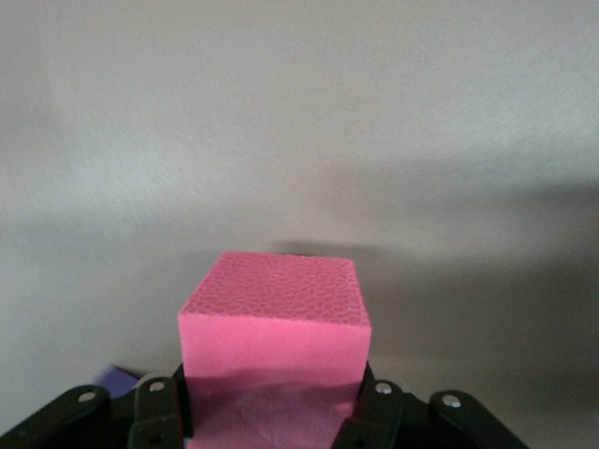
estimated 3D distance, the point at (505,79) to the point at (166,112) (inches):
7
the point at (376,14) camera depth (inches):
7
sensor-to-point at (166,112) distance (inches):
8
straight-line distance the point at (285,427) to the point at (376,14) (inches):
8
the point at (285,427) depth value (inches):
5
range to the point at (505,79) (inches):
7
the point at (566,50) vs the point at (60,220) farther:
point at (60,220)
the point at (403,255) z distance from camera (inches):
8
